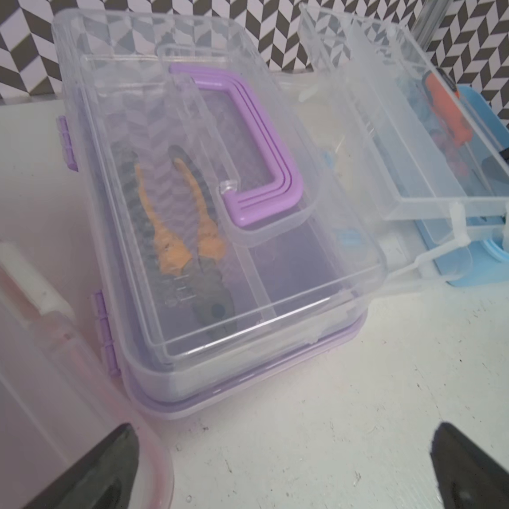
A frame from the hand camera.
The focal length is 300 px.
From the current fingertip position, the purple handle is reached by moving 0.6 centimetres left, 3.3 centimetres up and 10.4 centimetres forward.
